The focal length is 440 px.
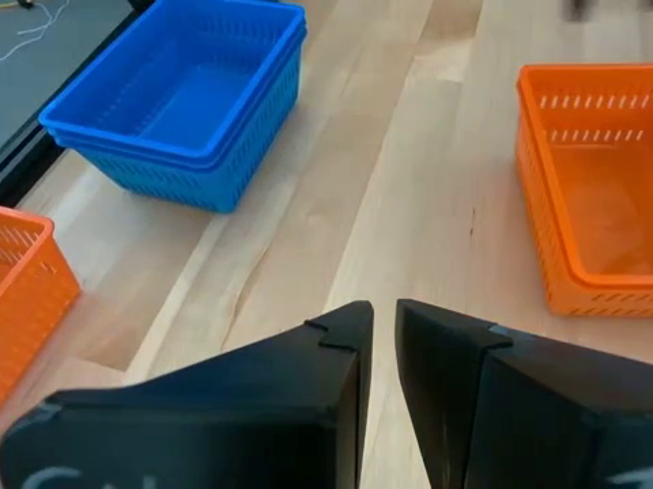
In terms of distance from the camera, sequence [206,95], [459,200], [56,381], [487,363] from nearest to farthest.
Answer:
[487,363] → [56,381] → [459,200] → [206,95]

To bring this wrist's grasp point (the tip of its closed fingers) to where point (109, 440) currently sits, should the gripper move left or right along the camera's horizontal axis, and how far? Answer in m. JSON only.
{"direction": "left", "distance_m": 0.032}

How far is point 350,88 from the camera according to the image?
38.8 cm

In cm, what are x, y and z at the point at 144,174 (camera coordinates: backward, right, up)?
(-28.8, -11.7, 4.5)

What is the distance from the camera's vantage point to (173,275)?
28.7cm

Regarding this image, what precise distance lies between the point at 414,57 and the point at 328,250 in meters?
0.229

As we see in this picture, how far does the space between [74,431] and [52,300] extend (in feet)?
0.852

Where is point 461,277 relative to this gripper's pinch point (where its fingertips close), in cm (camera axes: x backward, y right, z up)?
(-16.2, 7.0, -0.1)

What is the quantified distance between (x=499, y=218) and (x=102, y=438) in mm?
295

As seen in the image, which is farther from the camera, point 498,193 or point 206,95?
point 206,95

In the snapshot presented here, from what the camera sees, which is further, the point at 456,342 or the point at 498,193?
the point at 498,193

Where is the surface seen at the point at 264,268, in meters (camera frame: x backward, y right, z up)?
(-0.285, -0.039, -0.015)

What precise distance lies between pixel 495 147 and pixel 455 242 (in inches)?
3.89

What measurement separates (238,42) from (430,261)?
0.239 meters

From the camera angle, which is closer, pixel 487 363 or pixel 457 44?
pixel 487 363

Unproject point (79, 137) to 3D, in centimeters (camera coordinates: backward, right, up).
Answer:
(-26.9, -14.8, 6.4)

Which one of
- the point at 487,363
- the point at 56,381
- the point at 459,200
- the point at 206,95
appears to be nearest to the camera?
the point at 487,363

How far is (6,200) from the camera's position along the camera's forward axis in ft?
1.074

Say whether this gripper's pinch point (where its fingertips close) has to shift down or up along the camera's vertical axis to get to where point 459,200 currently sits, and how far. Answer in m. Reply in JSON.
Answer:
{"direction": "up", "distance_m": 0.051}

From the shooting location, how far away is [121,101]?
32.2 cm

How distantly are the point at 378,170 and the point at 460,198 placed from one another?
6.3 cm

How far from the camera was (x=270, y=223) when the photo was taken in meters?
0.307

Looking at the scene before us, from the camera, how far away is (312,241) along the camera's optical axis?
0.967ft

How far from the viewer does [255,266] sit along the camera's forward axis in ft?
0.939

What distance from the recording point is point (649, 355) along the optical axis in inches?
9.21

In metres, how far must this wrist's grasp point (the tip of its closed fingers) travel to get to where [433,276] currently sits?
0.172

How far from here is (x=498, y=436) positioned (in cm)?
5.3
